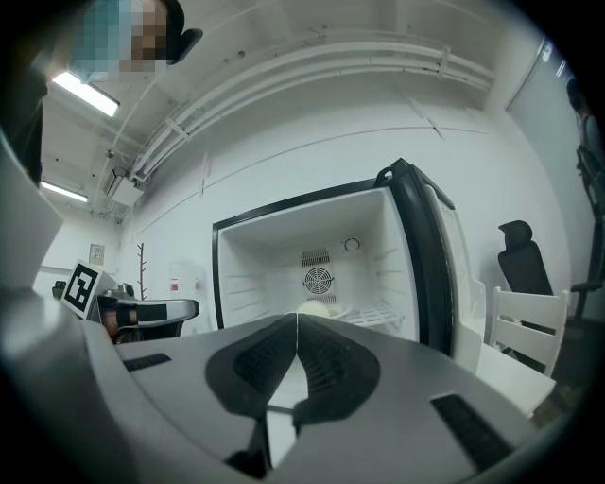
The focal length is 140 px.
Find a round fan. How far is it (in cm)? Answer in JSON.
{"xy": [318, 280], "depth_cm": 41.7}
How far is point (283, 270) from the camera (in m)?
0.47
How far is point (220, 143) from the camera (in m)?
1.43
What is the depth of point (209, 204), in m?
1.28
